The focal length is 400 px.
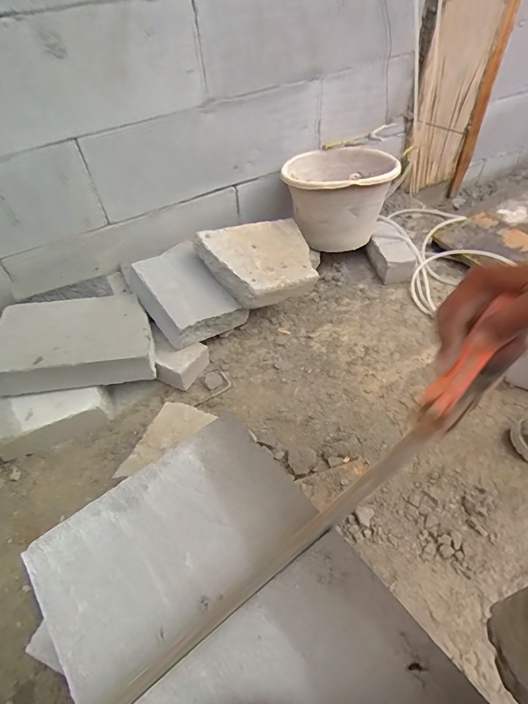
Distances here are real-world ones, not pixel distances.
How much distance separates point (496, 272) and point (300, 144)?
3.131 ft

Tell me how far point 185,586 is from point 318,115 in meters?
1.148

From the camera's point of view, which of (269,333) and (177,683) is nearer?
(177,683)

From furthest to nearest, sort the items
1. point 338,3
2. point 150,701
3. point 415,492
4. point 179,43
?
point 338,3, point 179,43, point 415,492, point 150,701

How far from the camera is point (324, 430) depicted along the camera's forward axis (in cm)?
82.1

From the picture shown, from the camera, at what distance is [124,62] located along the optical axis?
0.824 metres

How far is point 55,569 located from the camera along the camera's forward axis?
29.7cm

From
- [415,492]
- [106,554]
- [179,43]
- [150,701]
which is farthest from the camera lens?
[179,43]

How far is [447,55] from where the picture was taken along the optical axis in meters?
1.127

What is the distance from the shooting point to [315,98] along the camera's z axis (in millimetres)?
1042

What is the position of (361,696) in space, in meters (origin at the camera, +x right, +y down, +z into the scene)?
(0.059, 0.208, 0.239)

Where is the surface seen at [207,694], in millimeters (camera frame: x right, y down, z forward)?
(-35, 211, 244)

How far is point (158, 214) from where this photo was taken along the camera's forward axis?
103.8 centimetres

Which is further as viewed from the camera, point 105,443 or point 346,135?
point 346,135

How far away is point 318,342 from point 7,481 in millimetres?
736

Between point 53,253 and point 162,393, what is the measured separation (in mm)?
454

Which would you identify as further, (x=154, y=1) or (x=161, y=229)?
(x=161, y=229)

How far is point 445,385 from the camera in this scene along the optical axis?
300 millimetres

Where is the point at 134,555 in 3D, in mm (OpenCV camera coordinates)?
(-98, 153, 300)

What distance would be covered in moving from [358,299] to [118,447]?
0.709m

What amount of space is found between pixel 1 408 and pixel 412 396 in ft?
2.877

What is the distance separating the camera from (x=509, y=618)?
0.292m

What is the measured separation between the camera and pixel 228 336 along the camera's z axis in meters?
1.013
